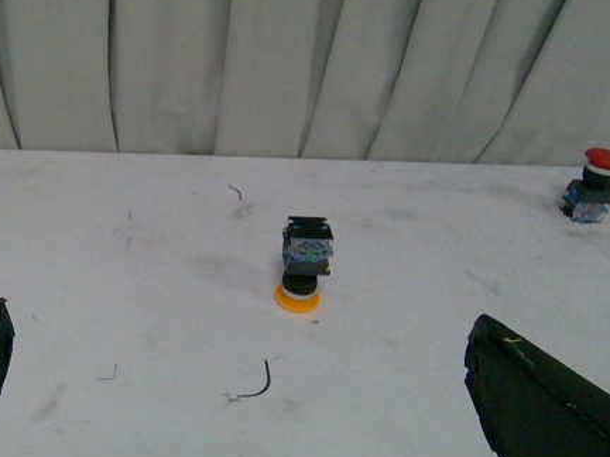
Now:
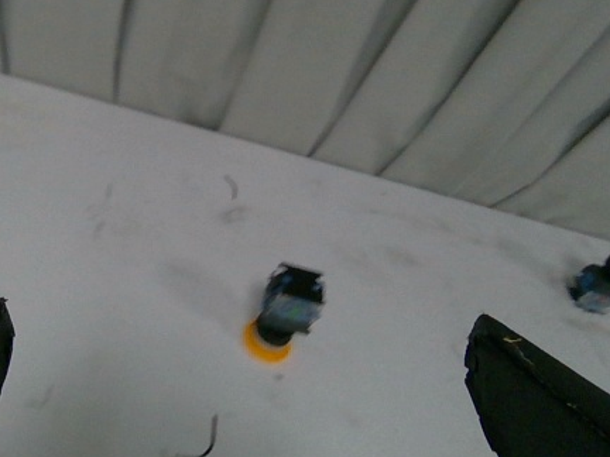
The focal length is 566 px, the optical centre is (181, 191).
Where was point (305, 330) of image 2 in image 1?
[326, 271]
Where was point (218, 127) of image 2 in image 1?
[212, 151]
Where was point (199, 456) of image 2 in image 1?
[260, 392]
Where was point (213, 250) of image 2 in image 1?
[232, 241]
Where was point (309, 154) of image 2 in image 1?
[299, 154]
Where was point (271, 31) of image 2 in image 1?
[234, 50]
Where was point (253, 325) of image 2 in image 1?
[280, 286]
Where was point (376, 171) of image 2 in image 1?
[361, 155]
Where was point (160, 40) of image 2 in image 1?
[144, 83]
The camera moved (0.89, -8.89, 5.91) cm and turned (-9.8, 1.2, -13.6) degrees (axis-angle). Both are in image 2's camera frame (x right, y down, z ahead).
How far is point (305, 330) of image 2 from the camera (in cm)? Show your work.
In image 1: (326, 271)
Lens distortion: small
With the camera's turn undone = (326, 271) rotated by (9.8, -1.2, 13.6) degrees = (300, 204)
Disparity in y = 204 - 330 = -126 px
Pixels from centre = 204 - 191 = 13 px
Depth = (focal length × move down - pixels from centre × move ahead) / disparity = (566 × (-8.89) - 13 × 5.91) / (-126) = (-5031.74 - 76.83) / (-126) = -5108.57 / (-126) = 40.5 cm
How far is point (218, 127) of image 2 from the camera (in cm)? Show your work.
In image 1: (212, 151)
Lens distortion: small
With the camera's turn undone = (212, 151) rotated by (9.8, -1.2, 13.6) degrees = (221, 60)
Disparity in y = 60 - 127 = -67 px
Pixels from centre = 60 - 191 = -131 px
Depth = (focal length × move down - pixels from centre × move ahead) / disparity = (566 × (-8.89) - (-131) × 5.91) / (-67) = (-5031.74 - (-774.21)) / (-67) = -4257.53 / (-67) = 63.5 cm
